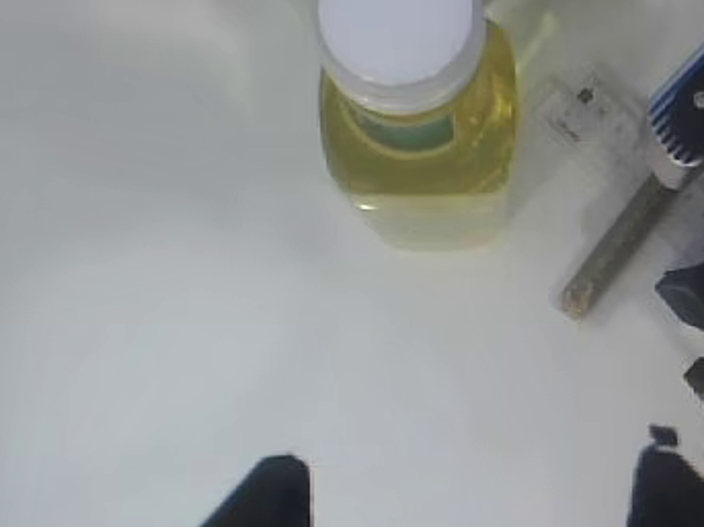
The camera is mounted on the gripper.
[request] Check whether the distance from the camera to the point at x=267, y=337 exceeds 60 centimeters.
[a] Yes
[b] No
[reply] [b] No
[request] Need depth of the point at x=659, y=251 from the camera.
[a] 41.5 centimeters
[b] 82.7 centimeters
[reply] [a] 41.5 centimeters
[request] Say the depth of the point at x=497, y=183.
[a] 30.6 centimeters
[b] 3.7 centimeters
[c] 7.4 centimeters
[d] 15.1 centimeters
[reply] [a] 30.6 centimeters
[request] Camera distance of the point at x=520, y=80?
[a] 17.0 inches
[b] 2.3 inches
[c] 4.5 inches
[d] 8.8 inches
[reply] [a] 17.0 inches
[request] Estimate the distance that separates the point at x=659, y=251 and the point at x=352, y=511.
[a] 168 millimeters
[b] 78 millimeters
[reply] [a] 168 millimeters
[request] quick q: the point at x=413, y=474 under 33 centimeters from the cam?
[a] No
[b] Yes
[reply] [a] No
